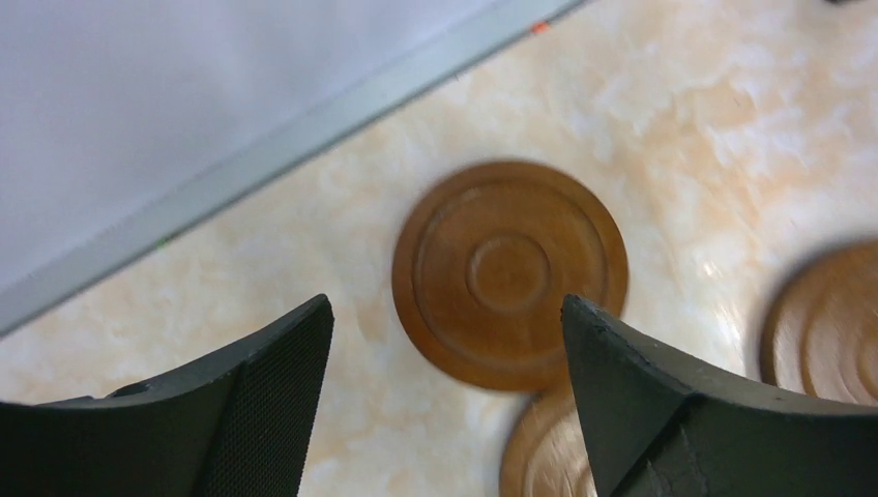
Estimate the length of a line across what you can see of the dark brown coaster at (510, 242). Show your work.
Real span ≈ 11.0 cm
Edge pixels: (435, 365), (577, 183)
Apparent span = √((577 - 435)² + (365 - 183)²) = 231 px
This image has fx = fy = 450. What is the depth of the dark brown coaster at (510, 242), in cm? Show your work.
Depth = focal length × real span / apparent span = 450 × 11.0 / 231 = 21.4 cm
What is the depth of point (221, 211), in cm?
23.8
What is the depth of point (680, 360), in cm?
9.1
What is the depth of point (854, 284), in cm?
19.3
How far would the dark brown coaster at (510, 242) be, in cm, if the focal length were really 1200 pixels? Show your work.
Depth = focal length × real span / apparent span = 1200 × 11.0 / 231 = 57.1 cm
